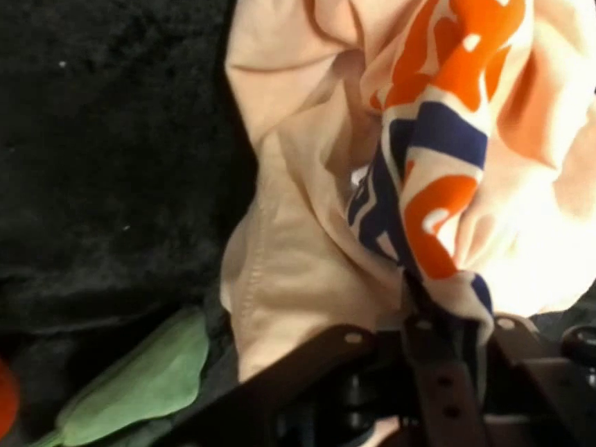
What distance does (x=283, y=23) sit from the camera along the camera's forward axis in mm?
196

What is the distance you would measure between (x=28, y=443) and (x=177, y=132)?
17.5 centimetres

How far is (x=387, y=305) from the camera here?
165 millimetres

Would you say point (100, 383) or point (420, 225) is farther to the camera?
point (100, 383)

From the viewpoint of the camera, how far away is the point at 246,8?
7.79 inches

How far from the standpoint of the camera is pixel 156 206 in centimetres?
23.9

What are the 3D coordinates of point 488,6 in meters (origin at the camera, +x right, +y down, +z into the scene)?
(0.052, -0.059, 0.136)

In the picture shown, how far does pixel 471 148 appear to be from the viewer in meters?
0.134

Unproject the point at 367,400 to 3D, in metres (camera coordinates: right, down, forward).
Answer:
(0.017, 0.042, 0.120)

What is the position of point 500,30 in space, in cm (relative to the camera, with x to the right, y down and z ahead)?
(5.5, -5.3, 13.6)

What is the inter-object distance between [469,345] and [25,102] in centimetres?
18.1

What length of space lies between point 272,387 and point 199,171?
0.505ft

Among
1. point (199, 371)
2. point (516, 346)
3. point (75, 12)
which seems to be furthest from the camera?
point (199, 371)

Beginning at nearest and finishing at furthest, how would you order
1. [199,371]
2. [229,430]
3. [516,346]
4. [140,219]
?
[229,430] → [516,346] → [140,219] → [199,371]

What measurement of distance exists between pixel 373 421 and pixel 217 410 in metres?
0.044

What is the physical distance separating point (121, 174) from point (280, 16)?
0.311 ft

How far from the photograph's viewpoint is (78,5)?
0.194 m

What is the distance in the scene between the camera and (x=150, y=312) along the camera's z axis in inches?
10.29

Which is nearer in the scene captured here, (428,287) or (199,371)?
(428,287)

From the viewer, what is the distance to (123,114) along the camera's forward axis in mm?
216

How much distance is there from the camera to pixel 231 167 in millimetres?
245
